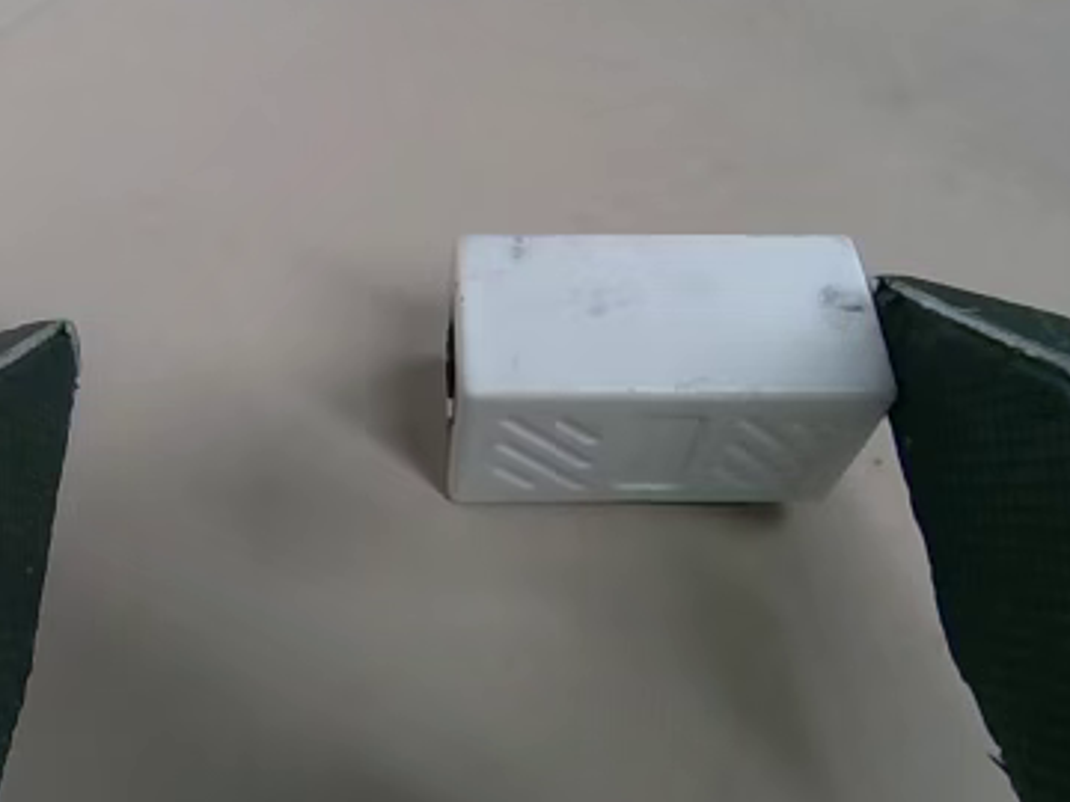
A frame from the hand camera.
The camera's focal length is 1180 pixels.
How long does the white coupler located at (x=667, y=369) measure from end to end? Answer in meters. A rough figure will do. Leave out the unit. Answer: 0.04
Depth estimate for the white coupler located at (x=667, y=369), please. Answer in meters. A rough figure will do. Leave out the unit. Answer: 0.09
